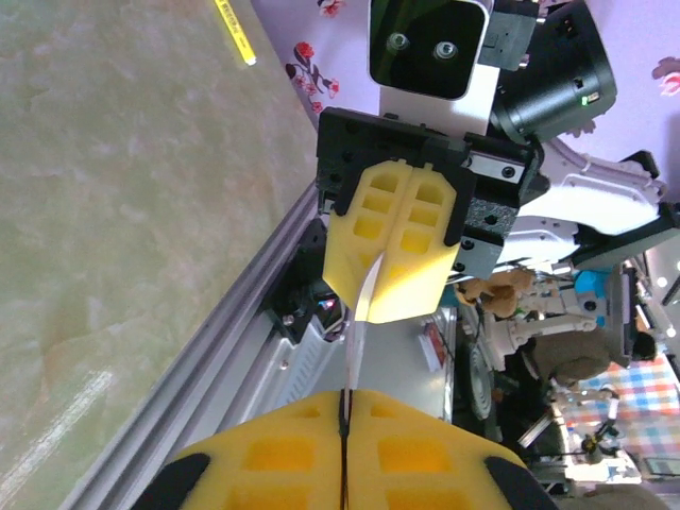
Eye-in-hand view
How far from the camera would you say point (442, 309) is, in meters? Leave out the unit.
1.090
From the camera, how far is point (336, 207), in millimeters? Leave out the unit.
162
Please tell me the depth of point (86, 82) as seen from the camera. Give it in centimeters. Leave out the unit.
33.9
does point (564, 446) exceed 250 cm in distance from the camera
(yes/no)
Yes
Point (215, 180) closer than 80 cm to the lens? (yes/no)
Yes
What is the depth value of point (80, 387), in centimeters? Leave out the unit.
27.2
